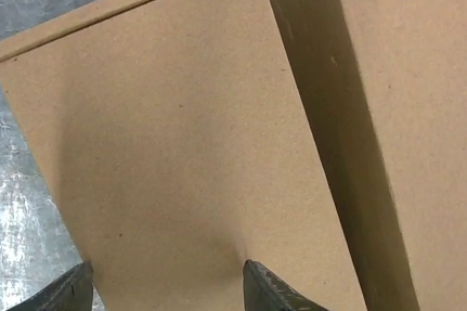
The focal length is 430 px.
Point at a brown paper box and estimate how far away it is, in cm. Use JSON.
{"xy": [155, 100], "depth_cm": 13.7}
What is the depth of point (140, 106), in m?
0.14
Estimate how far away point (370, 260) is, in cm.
18.4
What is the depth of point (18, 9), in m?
0.18
